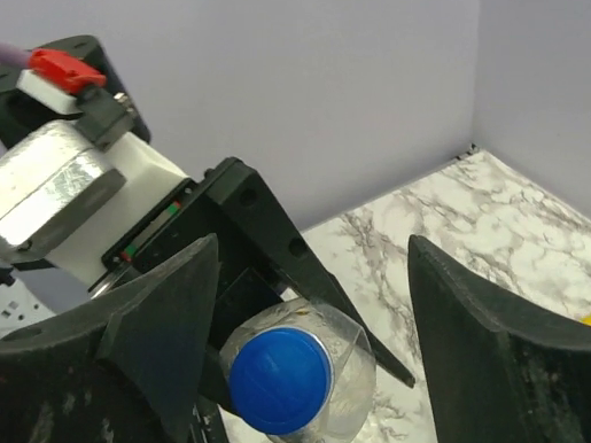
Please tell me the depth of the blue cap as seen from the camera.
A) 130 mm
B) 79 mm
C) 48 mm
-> A)
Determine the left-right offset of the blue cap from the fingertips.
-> 8 mm left.
